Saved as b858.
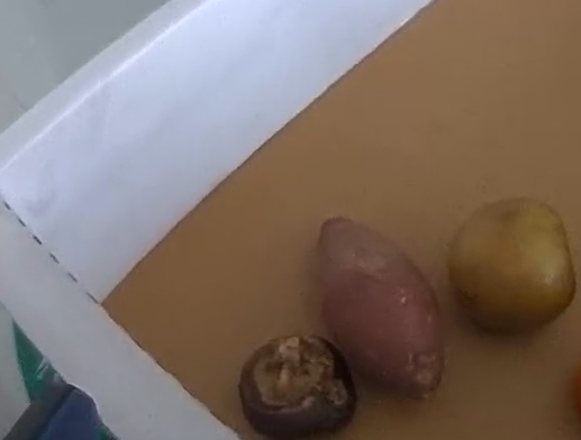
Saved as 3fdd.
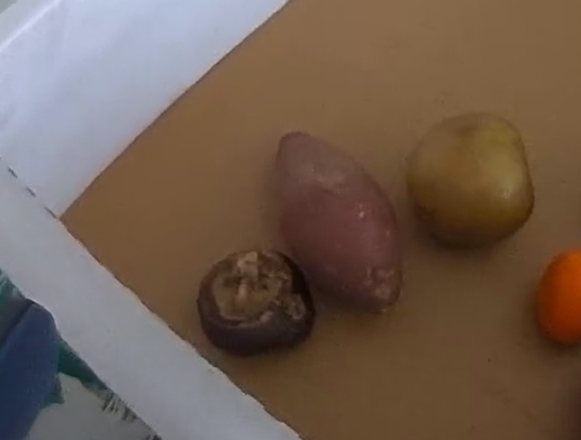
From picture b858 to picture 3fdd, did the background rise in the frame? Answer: Yes.
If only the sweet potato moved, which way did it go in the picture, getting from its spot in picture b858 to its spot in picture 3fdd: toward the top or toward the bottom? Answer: Toward the top.
